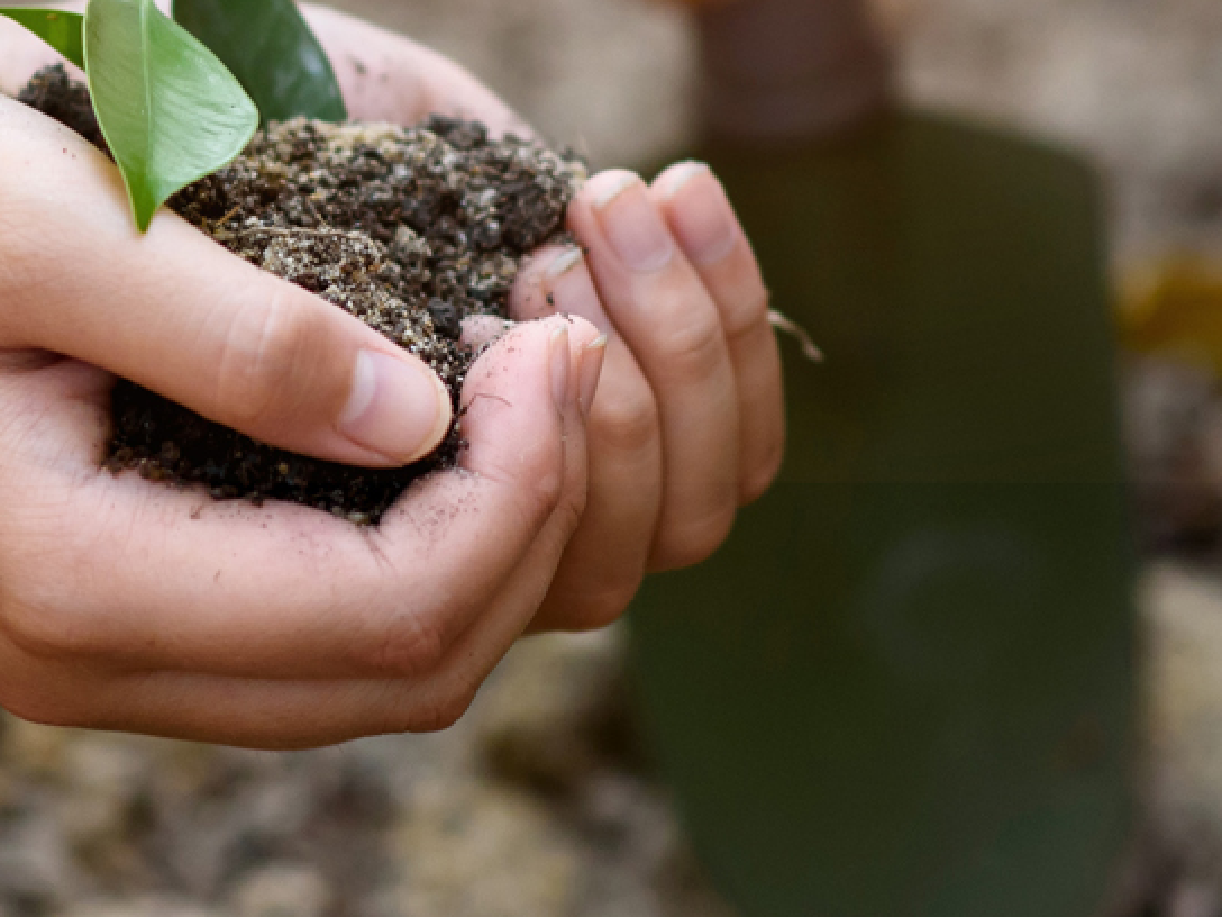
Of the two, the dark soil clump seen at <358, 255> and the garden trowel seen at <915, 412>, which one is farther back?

garden trowel

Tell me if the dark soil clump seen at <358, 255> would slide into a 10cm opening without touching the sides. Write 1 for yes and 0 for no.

1

